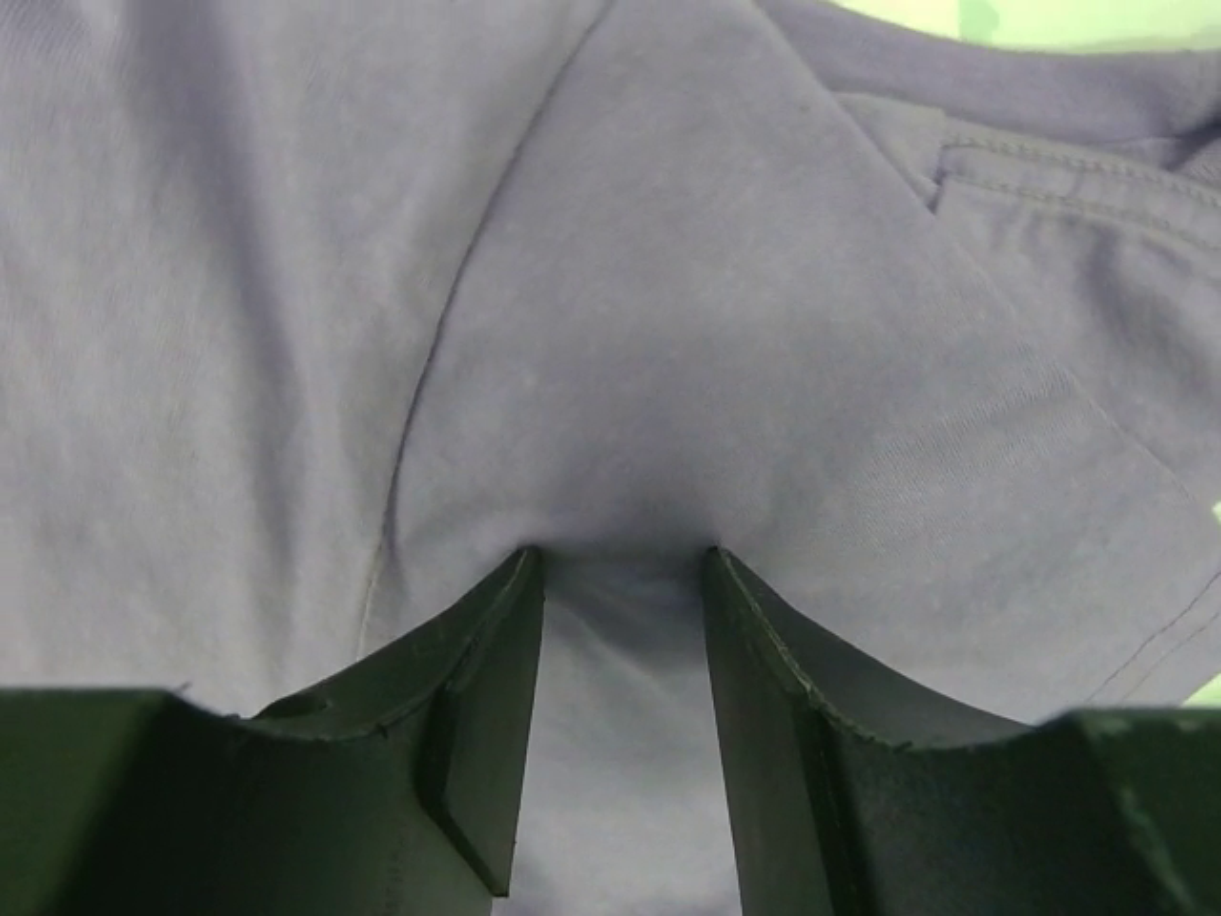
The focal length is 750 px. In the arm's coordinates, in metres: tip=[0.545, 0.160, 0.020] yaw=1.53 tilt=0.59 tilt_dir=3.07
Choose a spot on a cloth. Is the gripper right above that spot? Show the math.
Cloth: pixel (725, 287)
Spot straight below the gripper: (618, 551)
Error right in the picture ≈ 0.020 m
Error up in the picture ≈ 0.053 m
Picture right, in the arm's axes = (cos(yaw), sin(yaw)) = (cos(1.53), sin(1.53)) = (0.041, 0.999)
Picture up, in the arm's axes = (-sin(yaw), cos(yaw)) = (-0.999, 0.041)
Move = error right * picture right + error up * picture up = 0.020 * (0.041, 0.999) + 0.053 * (-0.999, 0.041) = (-0.052, 0.022) m
Target = tip + move = (0.545, 0.160) + (-0.052, 0.022) = (0.493, 0.182) m
Length of the move = sqrt((-0.052)^2 + 0.022^2) = 0.056 m
Lined up (within 0.02 m)? 0.056 >= 0.02, so no
